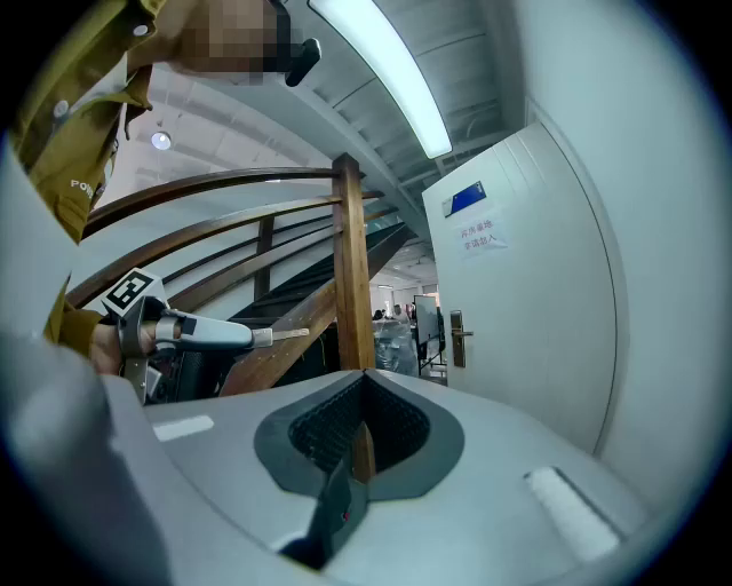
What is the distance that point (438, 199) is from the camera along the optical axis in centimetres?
104.2

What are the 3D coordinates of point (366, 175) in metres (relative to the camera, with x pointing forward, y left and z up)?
(1.364, 0.000, 0.996)

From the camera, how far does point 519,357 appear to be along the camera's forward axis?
643mm

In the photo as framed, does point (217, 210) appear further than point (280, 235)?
No

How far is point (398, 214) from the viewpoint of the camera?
6.739 feet

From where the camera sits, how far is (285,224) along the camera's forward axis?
7.055 feet

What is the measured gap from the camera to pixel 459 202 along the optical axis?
36.15 inches

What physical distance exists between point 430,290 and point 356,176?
391.9 centimetres

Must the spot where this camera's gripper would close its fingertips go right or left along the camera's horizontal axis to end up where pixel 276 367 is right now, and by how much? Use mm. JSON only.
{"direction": "left", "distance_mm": 395}

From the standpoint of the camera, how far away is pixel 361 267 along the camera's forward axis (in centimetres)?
103.6

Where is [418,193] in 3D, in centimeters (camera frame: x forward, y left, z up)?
(188.3, -61.8, 114.1)

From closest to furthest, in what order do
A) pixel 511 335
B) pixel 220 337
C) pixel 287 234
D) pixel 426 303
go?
pixel 220 337, pixel 511 335, pixel 287 234, pixel 426 303

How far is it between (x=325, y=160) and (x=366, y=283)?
159.4 centimetres

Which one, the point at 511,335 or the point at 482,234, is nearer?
the point at 511,335

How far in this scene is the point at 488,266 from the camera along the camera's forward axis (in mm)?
801

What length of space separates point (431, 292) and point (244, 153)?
4662 mm

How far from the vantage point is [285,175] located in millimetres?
733

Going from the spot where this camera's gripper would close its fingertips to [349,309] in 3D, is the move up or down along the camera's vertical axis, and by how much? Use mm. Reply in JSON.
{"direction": "down", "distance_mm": 63}

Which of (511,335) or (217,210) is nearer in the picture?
(511,335)

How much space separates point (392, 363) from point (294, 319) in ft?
3.362

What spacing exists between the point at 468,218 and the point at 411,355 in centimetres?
129.6

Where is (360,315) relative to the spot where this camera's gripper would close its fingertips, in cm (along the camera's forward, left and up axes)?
(85.7, 2.5, -9.5)

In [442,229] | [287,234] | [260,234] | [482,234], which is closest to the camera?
[482,234]

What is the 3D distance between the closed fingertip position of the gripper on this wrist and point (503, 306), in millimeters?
938

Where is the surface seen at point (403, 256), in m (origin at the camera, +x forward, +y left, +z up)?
(3.945, -0.853, 0.747)

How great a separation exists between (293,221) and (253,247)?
69.5 centimetres

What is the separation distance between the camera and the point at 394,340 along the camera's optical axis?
147.6 centimetres
